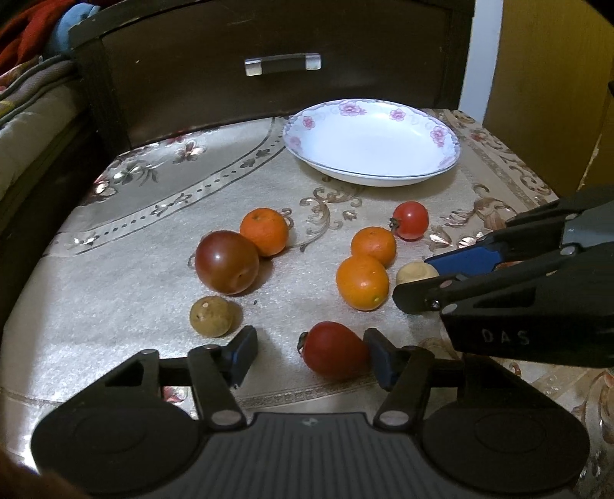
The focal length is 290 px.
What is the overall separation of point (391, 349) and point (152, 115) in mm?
380

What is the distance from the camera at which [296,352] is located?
159 mm

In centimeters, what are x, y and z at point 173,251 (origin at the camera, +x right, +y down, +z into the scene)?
(-10.8, -1.2, 20.9)

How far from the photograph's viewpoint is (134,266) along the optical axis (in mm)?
199

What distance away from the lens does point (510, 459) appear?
3.6 centimetres

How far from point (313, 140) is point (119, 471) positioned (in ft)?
1.013

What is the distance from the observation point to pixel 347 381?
0.483ft

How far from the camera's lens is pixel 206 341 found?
0.533 feet

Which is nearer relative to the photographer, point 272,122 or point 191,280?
point 191,280

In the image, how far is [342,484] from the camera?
0.126 feet

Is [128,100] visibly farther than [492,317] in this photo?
Yes

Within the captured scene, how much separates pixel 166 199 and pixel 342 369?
8.95 inches

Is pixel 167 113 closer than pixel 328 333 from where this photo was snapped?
No

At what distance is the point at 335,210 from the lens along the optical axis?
0.235 meters

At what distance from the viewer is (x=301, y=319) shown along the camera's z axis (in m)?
0.173

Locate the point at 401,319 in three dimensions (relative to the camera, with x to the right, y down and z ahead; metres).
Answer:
(0.058, 0.033, 0.170)

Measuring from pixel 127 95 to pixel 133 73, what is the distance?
31 mm

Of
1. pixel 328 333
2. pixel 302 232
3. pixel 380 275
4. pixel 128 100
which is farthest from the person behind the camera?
pixel 128 100

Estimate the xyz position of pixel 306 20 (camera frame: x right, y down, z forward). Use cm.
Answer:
(-0.4, -28.9, 24.4)

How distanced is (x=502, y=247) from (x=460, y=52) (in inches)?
13.63

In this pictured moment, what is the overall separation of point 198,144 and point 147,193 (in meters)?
0.096

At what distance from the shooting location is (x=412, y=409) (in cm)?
6.1

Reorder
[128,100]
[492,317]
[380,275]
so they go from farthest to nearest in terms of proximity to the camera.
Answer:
[128,100] > [380,275] > [492,317]
